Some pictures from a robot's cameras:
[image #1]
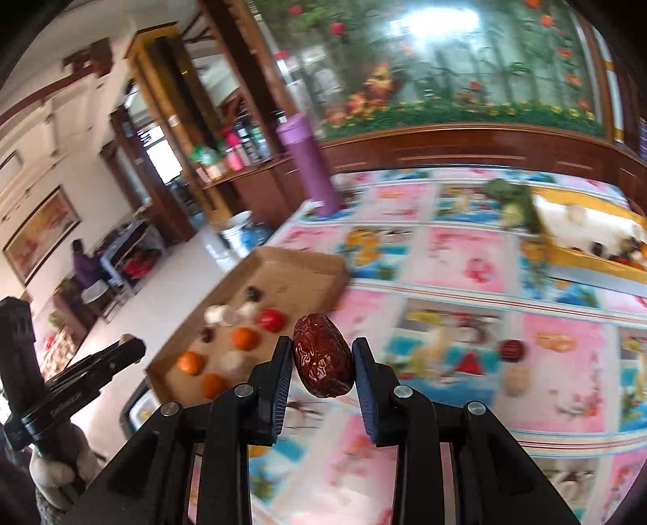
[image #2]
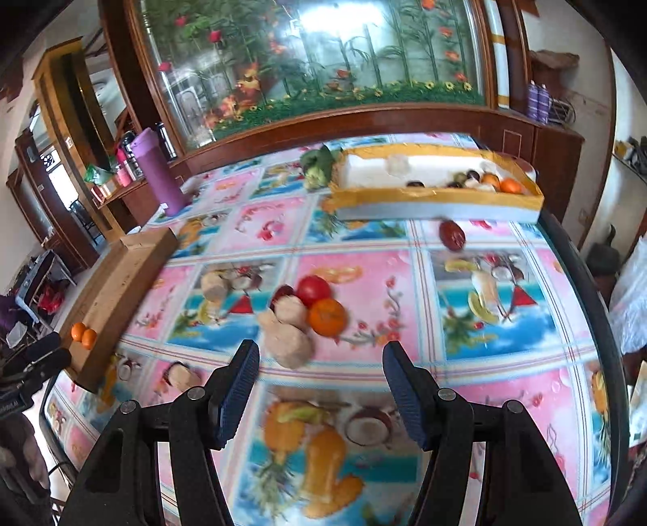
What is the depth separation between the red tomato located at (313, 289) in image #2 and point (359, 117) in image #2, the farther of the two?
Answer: 30.9 inches
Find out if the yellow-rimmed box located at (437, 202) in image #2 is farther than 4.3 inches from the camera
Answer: Yes
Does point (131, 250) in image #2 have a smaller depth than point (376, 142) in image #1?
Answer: Yes
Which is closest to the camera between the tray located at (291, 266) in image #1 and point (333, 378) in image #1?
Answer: Point (333, 378) in image #1
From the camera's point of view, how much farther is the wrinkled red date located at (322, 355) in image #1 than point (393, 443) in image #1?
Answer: 1.6 inches
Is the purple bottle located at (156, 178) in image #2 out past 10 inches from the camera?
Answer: Yes
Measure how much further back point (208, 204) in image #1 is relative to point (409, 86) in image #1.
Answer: 49.1 inches
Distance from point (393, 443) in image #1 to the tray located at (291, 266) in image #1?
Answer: 14.3 inches
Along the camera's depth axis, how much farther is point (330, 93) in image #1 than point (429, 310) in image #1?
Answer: 32.9 inches
